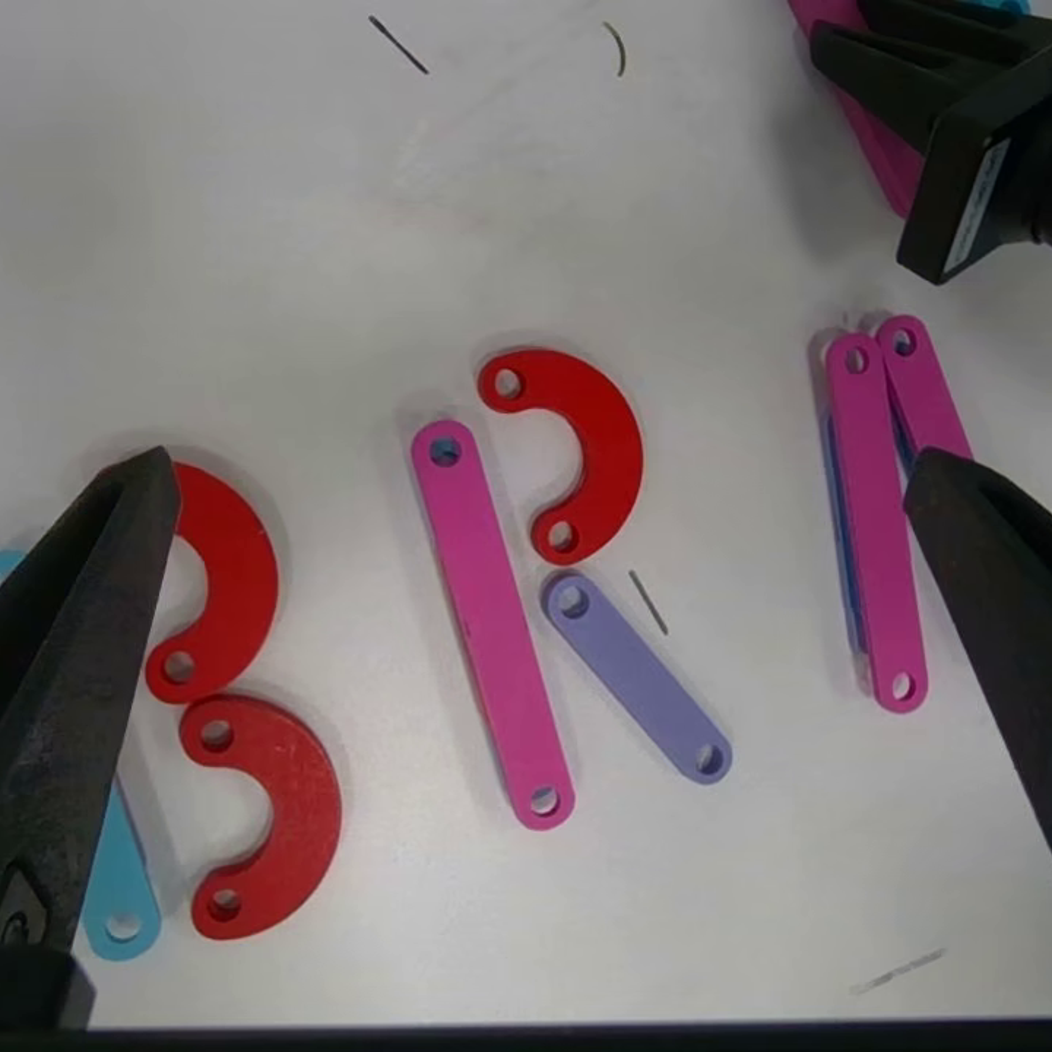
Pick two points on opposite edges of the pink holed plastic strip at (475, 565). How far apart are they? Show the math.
Actual size ~ 13.1 cm
Endpoints: (435, 422), (549, 828)
Size in the image = sqrt((549 - 435)**2 + (828 - 422)**2) = 422 px
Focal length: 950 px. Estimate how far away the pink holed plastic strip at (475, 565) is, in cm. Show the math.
Depth = focal length * actual size / size in the image = 950 * 13.1 / 422 = 29.5 cm
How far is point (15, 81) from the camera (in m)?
0.26
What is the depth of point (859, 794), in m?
0.33
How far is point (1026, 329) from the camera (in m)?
0.34
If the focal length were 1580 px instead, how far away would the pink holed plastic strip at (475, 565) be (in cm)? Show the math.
Depth = focal length * actual size / size in the image = 1580 * 13.1 / 422 = 49.0 cm
